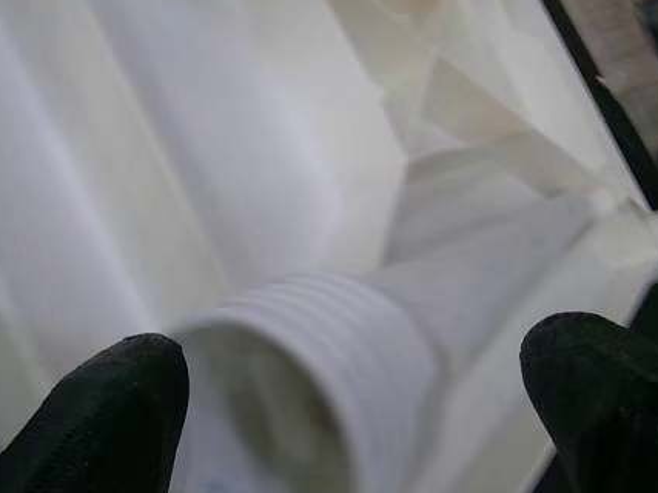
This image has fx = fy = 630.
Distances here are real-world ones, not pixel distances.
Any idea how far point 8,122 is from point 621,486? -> I'd say 132mm.
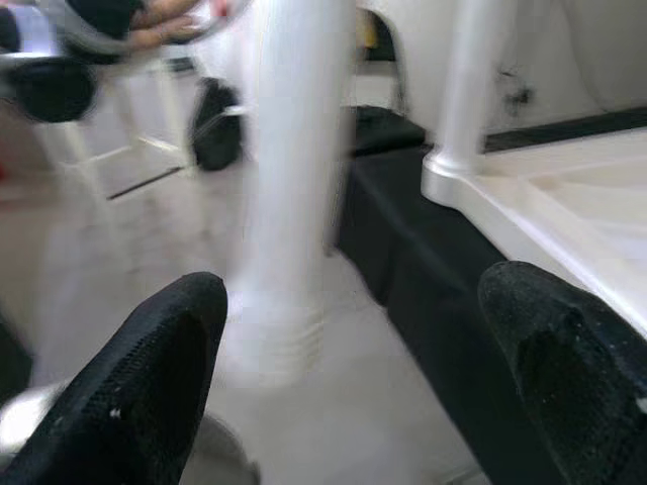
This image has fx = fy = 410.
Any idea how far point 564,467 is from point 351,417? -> I'd say 916mm.
